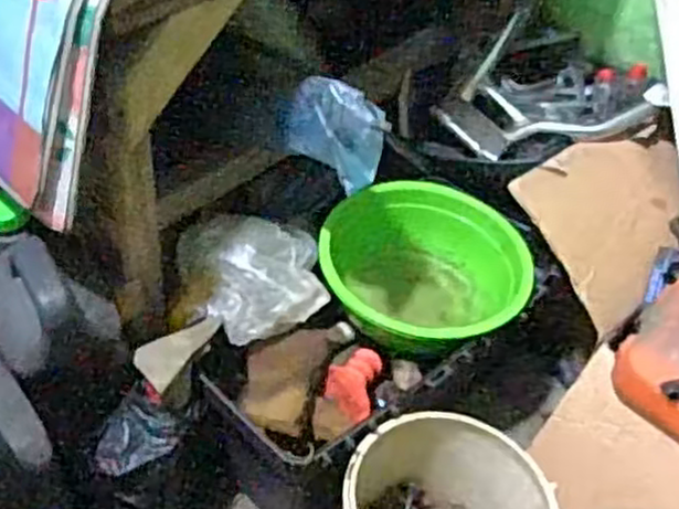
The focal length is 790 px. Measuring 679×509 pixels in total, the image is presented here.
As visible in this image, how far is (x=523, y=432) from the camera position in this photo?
0.88 m

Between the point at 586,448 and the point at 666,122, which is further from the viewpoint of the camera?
the point at 666,122

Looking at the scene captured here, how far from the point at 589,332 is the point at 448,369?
174 mm

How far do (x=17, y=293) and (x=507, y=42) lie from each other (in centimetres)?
66.1

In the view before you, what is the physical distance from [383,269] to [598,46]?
1.416 ft

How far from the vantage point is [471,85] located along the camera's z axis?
3.195 ft

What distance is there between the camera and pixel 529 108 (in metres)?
1.02

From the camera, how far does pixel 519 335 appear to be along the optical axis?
2.811 feet

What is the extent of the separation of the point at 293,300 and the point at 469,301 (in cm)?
25.4

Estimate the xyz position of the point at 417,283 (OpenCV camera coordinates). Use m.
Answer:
(0.087, 0.032, 0.934)

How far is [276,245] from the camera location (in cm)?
79.8

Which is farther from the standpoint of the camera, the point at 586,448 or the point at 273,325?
the point at 586,448

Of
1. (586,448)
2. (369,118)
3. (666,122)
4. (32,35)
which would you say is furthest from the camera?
(666,122)

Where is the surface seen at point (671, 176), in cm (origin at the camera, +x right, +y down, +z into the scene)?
(37.0, -9.1, 94.5)

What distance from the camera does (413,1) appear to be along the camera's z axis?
95.6 centimetres

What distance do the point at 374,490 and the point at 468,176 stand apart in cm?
36.1

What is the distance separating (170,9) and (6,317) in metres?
0.31

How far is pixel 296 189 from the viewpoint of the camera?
859 millimetres

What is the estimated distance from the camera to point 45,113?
58.6 centimetres

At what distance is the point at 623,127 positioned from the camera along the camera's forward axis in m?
0.94

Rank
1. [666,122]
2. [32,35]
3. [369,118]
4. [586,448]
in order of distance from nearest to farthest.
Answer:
1. [32,35]
2. [369,118]
3. [586,448]
4. [666,122]

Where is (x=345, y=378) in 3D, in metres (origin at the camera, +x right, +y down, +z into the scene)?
(0.002, 0.120, 0.787)
